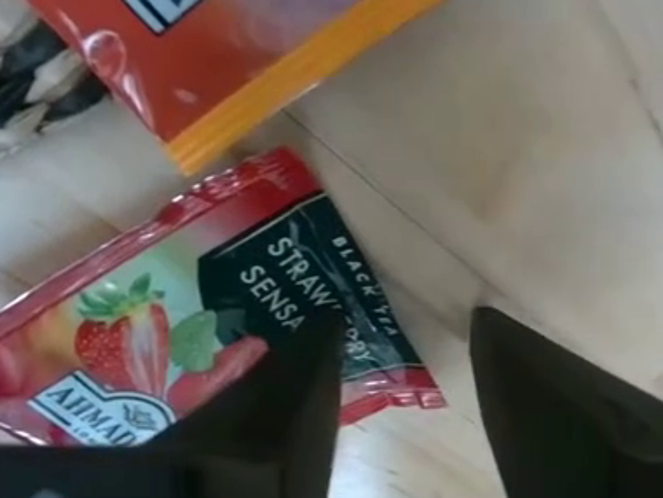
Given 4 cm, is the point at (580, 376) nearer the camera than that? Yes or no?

no

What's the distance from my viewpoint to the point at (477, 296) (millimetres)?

98

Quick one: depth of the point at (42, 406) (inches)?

4.3

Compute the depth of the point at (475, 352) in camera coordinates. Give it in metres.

0.102

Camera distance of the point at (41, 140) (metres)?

0.079

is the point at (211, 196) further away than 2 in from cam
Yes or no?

yes

